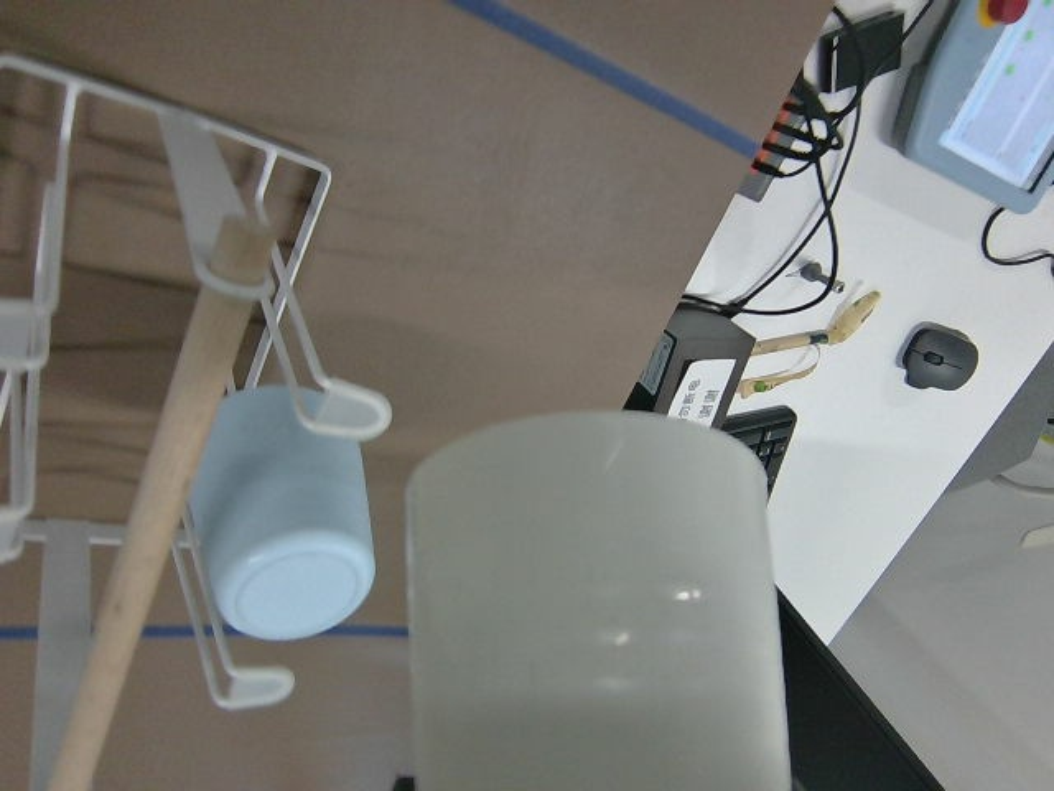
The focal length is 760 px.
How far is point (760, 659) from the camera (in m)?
0.12
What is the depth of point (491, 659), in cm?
11.8
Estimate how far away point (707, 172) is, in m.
0.46
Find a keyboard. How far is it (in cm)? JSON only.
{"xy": [763, 429], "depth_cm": 75.2}
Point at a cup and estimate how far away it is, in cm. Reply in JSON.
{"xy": [280, 511], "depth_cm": 26.8}
